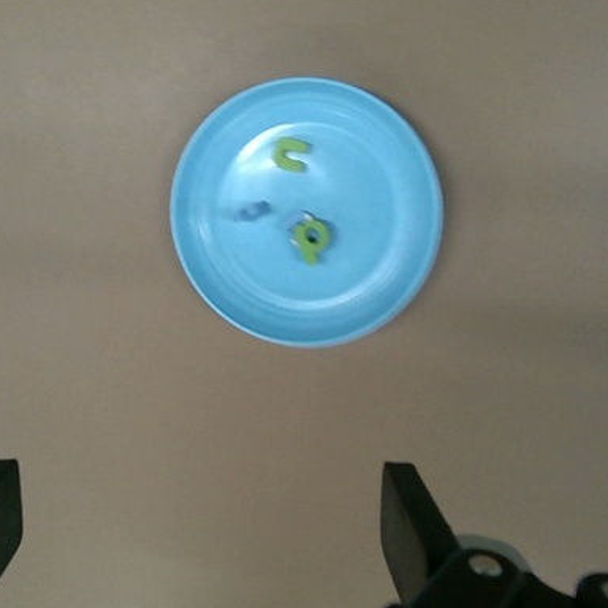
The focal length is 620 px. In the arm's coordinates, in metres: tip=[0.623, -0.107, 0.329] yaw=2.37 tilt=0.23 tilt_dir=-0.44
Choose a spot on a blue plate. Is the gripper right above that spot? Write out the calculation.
Blue plate: at (306, 195)
Going straight down, the gripper lands at: (318, 277)
Error right in the image ~ -0.010 m
Error up in the image ~ 0.063 m
Image right, in the arm's axes = (cos(yaw), sin(yaw)) = (cos(2.37), sin(2.37)) = (-0.717, 0.697)
Image up, in the arm's axes = (-sin(yaw), cos(yaw)) = (-0.697, -0.717)
Move = error right * image right + error up * image up = -0.010 * (-0.717, 0.697) + 0.063 * (-0.697, -0.717) = (-0.037, -0.052) m
New position = tip + move = (0.623, -0.107) + (-0.037, -0.052) = (0.586, -0.159) m
Distance to move = sqrt((-0.037)**2 + (-0.052)**2) = 0.064 m
Lined up (within 0.02 m)? 0.064 >= 0.02, so no
